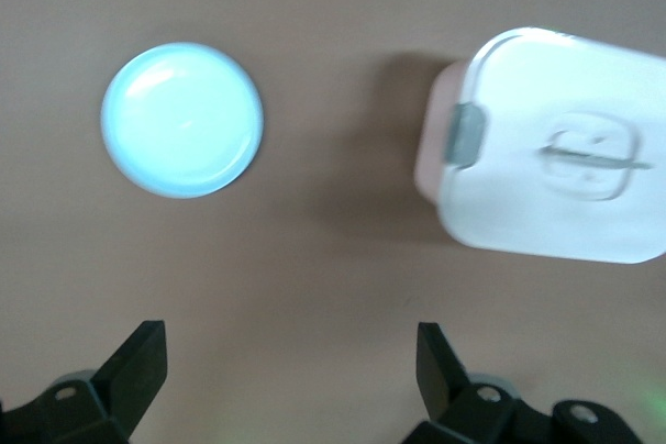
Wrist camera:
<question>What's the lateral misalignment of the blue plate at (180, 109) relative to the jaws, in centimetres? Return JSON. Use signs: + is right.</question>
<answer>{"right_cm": -16.1}</answer>
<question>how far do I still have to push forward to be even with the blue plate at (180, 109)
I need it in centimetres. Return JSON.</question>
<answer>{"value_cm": 37.6}</answer>
